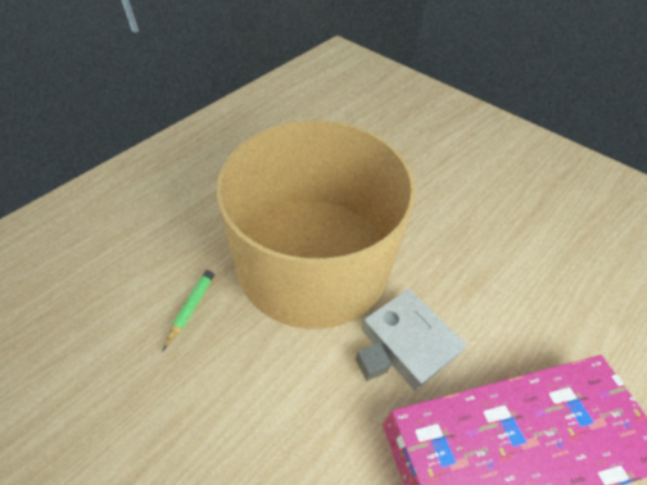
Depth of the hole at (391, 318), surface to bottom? 14 millimeters
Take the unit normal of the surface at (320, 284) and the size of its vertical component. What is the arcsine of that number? 0°
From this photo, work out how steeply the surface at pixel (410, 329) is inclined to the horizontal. 1°
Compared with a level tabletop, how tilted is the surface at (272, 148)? 90°
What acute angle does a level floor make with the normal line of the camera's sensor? 53°
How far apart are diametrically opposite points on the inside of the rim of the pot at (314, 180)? 231 millimeters
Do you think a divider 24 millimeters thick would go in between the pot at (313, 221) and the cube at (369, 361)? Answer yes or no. yes
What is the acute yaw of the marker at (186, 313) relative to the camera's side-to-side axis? 71°
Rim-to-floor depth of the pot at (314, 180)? 162 millimeters
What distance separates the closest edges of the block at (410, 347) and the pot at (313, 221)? 16 millimeters
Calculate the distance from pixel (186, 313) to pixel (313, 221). 252 millimeters
